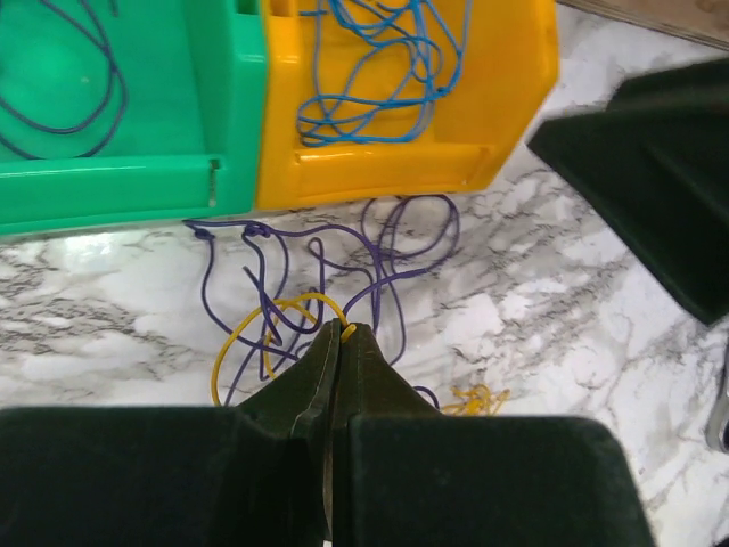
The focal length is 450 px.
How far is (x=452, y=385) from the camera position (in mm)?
263

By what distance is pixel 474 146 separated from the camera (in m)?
0.206

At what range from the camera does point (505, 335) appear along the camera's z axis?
0.278m

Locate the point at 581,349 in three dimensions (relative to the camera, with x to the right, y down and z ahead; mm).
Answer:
(150, 49, 310)

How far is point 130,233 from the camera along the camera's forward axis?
0.185 m

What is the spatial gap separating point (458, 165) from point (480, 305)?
0.313ft

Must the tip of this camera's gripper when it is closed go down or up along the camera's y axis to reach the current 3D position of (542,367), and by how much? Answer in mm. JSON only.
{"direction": "down", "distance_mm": 40}

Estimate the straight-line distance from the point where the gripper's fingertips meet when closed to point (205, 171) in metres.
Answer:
0.076

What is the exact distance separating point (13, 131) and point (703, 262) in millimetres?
237

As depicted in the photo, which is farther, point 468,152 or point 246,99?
point 468,152

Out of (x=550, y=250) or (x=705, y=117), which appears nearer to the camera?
(x=705, y=117)

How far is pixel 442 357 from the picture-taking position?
25.8 cm

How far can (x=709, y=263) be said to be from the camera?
0.124 meters

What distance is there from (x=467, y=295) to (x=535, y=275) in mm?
56

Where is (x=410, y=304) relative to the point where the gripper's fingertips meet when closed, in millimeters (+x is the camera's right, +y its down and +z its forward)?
(30, -4, 98)

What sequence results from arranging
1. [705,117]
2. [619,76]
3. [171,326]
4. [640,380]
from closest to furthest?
[705,117] < [171,326] < [619,76] < [640,380]

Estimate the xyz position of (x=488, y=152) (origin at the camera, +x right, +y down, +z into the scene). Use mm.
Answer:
(56, -59, 207)

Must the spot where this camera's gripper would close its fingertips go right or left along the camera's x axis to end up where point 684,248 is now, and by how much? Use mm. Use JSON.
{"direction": "right", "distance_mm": 98}

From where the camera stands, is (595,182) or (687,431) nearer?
(595,182)

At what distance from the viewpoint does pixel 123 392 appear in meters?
0.187

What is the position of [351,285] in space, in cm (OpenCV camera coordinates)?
(-0.8, 0.3, 23.1)

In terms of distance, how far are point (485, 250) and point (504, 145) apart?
7.9 cm

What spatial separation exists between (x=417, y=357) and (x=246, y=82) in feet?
0.556

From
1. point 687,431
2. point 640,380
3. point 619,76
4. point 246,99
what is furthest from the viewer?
point 687,431

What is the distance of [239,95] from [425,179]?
0.319 feet

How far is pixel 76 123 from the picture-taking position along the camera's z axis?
173 millimetres

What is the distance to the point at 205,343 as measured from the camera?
7.91 inches
